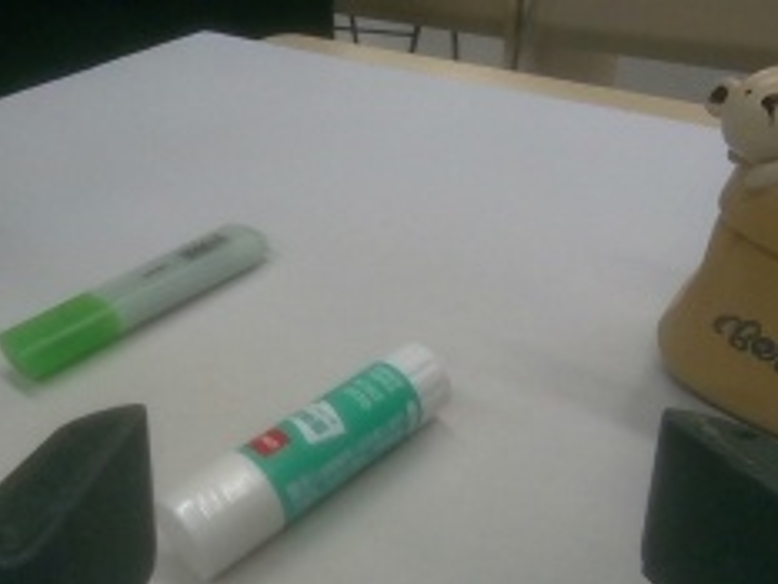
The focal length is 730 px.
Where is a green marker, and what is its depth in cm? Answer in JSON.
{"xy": [91, 322], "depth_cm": 27.8}
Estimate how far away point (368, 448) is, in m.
0.214
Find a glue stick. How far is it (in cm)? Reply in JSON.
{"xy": [242, 498], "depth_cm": 19.1}
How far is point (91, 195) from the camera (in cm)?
39.9
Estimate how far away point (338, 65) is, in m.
0.546
